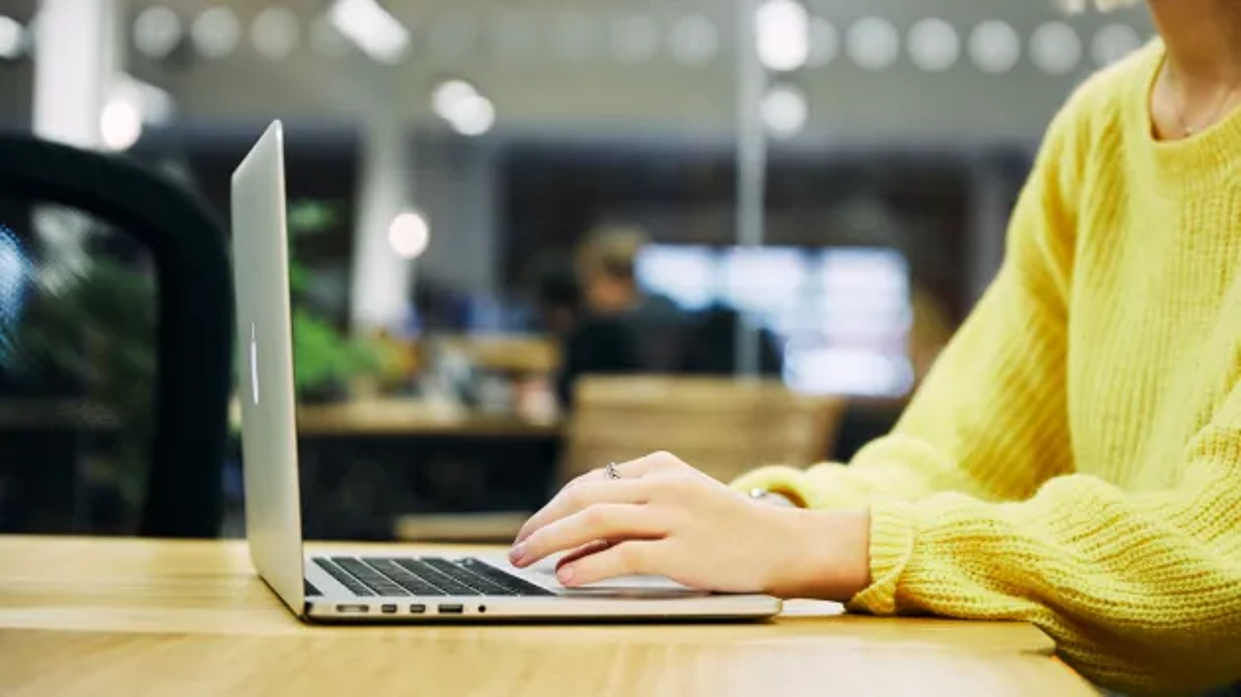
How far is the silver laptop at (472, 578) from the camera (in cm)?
88.2
